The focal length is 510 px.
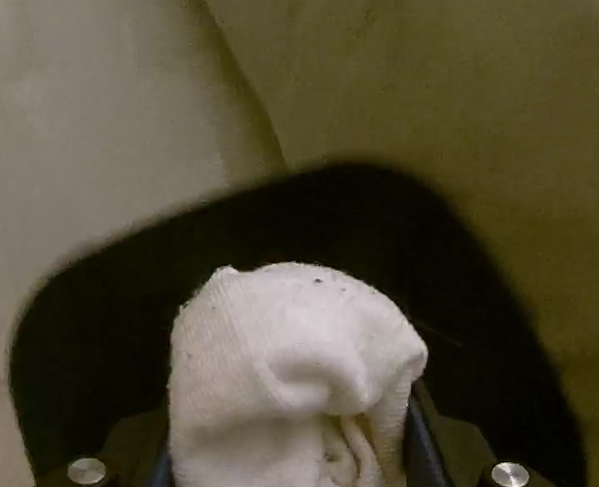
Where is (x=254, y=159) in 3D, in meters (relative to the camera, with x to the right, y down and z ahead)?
(-0.050, -0.094, 0.567)

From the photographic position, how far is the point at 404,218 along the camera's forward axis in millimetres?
238

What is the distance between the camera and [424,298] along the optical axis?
230 millimetres

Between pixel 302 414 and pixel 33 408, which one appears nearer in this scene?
pixel 302 414

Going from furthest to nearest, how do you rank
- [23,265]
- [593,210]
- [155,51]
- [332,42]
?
[155,51], [23,265], [332,42], [593,210]

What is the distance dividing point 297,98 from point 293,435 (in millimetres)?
331

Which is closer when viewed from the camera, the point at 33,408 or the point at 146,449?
the point at 146,449

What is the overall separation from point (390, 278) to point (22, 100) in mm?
567

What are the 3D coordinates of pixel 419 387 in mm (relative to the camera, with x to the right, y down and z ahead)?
(27, 32, 107)

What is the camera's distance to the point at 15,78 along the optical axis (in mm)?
590

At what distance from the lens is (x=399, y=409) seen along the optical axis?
0.101 metres

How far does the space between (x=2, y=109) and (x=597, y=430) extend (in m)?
0.693

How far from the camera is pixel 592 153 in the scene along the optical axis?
16.7 centimetres

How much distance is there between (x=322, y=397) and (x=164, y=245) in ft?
0.458

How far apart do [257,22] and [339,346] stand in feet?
1.278

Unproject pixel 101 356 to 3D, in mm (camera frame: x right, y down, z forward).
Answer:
(-79, 45, 190)

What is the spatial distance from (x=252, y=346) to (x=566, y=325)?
0.164 m

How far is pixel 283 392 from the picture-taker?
0.086 metres

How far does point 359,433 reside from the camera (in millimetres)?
96

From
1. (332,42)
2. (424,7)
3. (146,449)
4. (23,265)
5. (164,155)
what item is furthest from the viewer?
(164,155)

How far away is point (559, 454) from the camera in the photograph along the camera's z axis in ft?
0.637

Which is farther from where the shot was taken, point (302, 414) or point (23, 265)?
point (23, 265)

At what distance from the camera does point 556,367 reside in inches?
8.08
